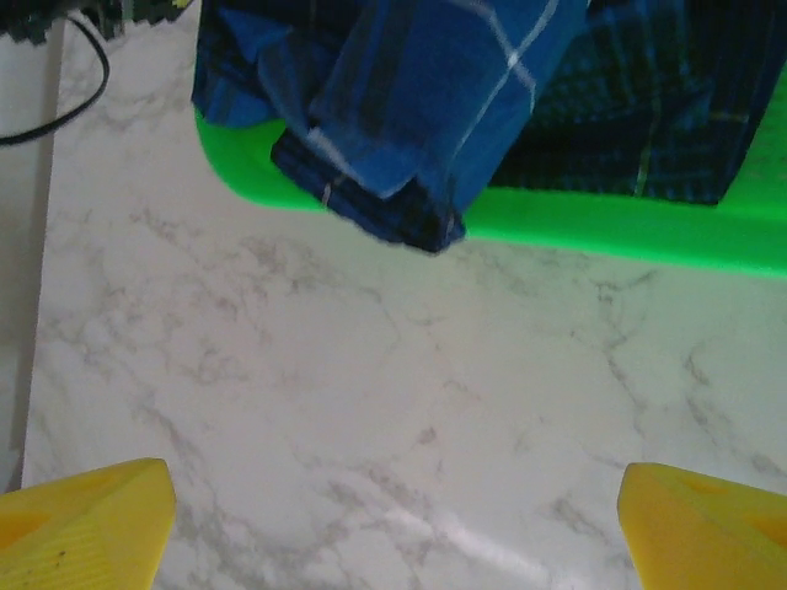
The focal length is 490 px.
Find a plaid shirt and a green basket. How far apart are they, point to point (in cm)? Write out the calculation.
Plaid shirt: pixel (402, 111), depth ≈ 11.5 cm
Green basket: pixel (739, 234), depth ≈ 15.3 cm
Offset across the image ≈ 11.1 cm
Depth offset = 15.3 - 11.5 = 3.8 cm
Total distance = √(offset across the image² + depth offset²) = √(11.1² + 3.8²) = 11.7 cm
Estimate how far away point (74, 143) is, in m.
0.479
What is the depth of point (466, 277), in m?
0.288
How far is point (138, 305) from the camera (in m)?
0.434
